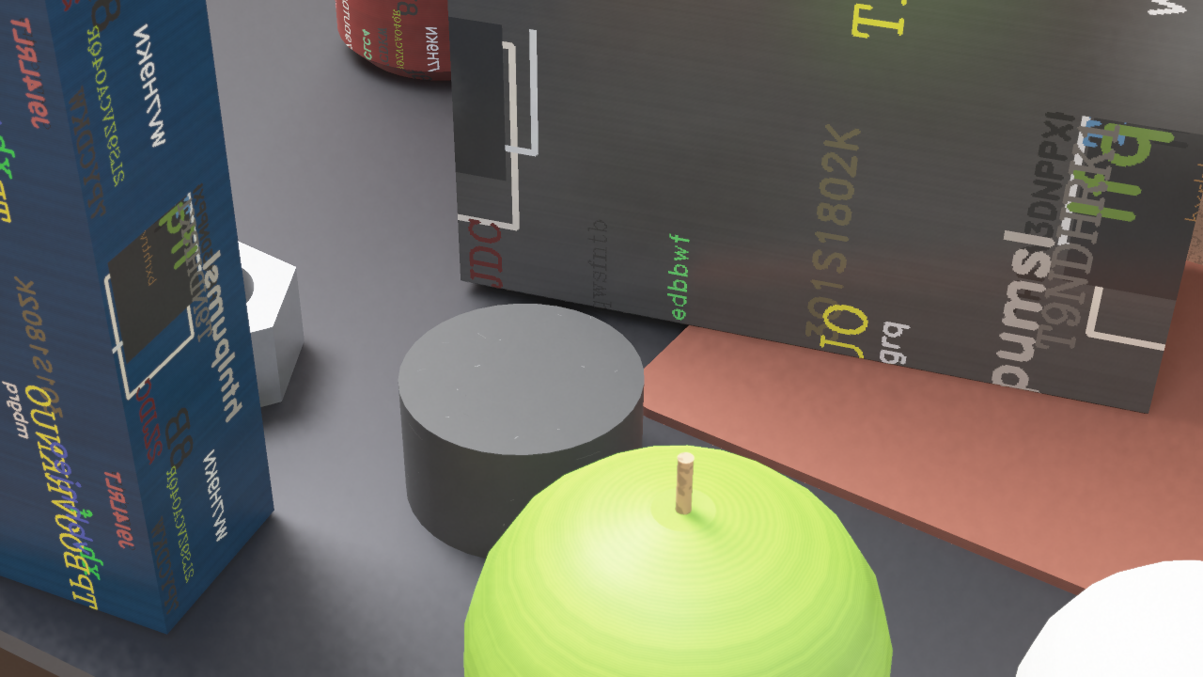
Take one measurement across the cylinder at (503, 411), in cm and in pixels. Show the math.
Actual size ≈ 5.2 cm
Edges: (406, 480), (617, 331)
Size in the image = √((617 - 406)² + (480 - 331)²) = 258 px
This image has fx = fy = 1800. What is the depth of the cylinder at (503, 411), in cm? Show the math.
Depth = focal length × actual size / size in the image = 1800 × 5.2 / 258 = 36.3 cm
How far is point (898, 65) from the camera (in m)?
0.355
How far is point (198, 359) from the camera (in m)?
0.320
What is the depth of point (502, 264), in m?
0.415
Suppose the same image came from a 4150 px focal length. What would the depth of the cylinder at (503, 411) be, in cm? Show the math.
Depth = focal length × actual size / size in the image = 4150 × 5.2 / 258 = 83.6 cm
